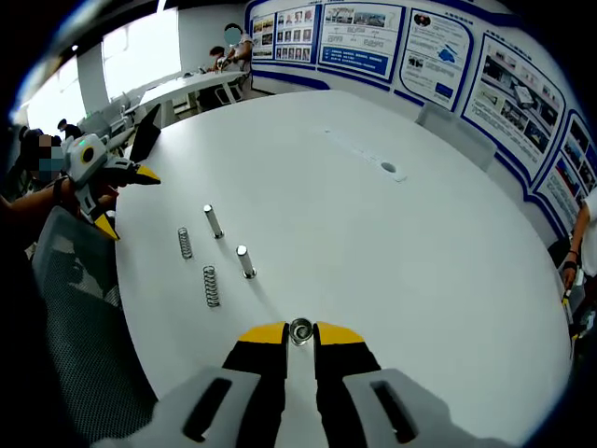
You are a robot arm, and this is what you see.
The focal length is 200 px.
Q: distance between pixel <355, 218> and pixel <238, 202>, in cm? A rough figure will do. Leave out the unit.
=> 20
Need depth of pixel <346, 155> from the camera. Answer in cm. A rough figure will do. Leave out the unit.
=> 44
Would you say pixel <394, 149> or pixel <366, 258> is farther from the camera?
=> pixel <394, 149>
